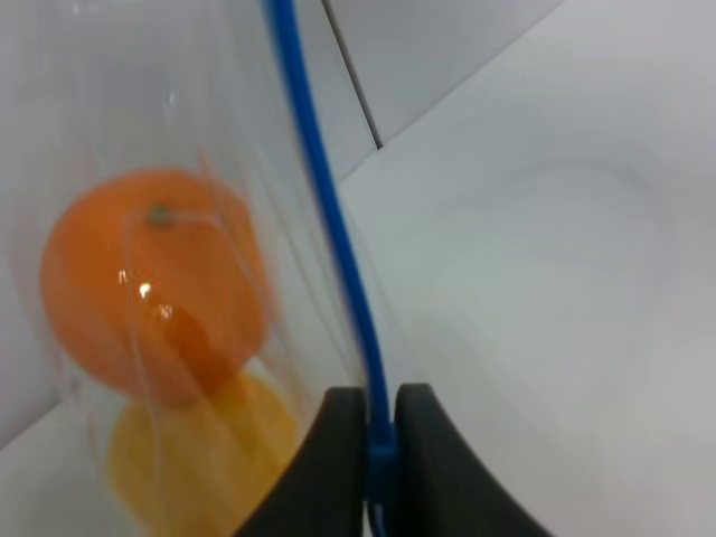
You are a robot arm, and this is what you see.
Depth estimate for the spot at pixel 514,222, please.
37.1cm from the camera.
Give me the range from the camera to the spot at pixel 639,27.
Approximately 43.6cm.
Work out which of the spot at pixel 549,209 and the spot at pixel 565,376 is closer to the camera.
Should be the spot at pixel 565,376.
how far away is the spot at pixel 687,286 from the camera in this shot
About 31.5cm.
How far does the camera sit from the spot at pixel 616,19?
Roughly 44.8cm.
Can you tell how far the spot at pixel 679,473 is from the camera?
The spot at pixel 679,473 sits about 26.6cm away.
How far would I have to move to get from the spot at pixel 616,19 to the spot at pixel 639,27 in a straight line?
Around 1.8cm, point to point.
